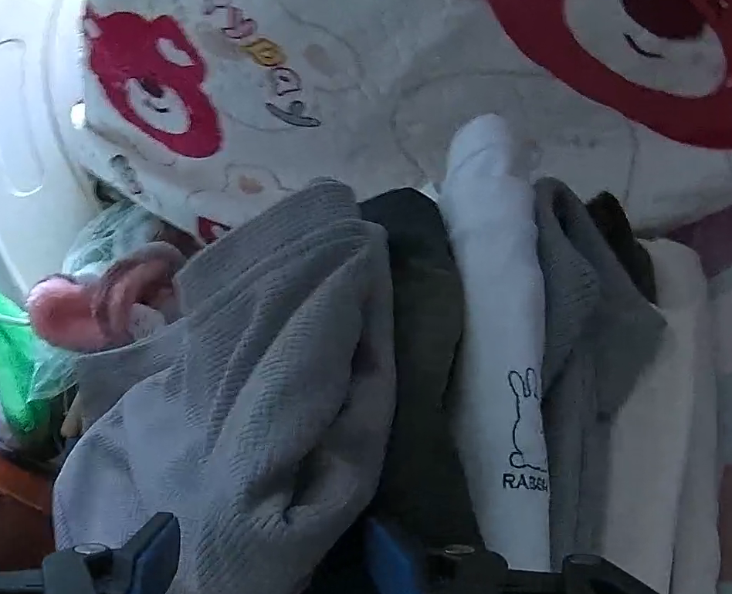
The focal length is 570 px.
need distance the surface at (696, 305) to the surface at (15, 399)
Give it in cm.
71.5 cm
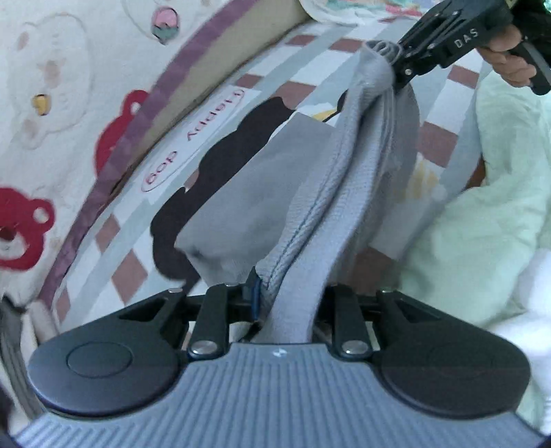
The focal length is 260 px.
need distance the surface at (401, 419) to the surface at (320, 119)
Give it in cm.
38.2 cm
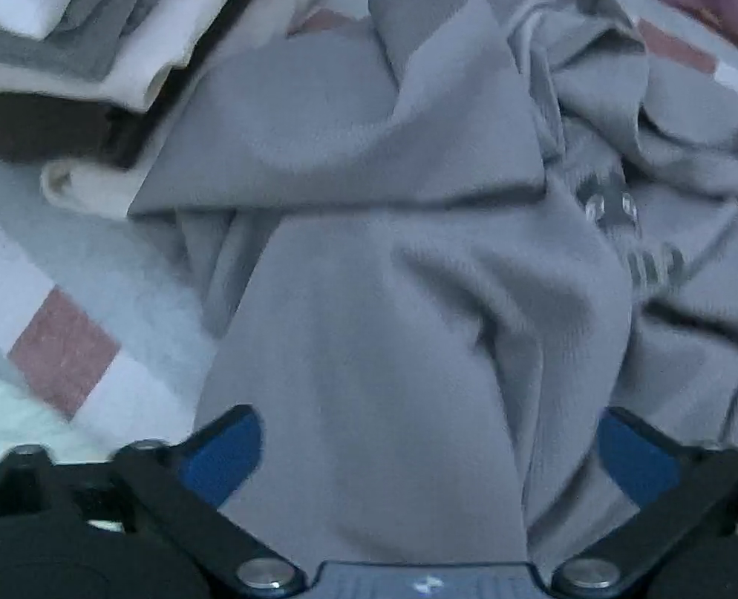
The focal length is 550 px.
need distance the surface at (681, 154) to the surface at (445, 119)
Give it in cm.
12.6 cm
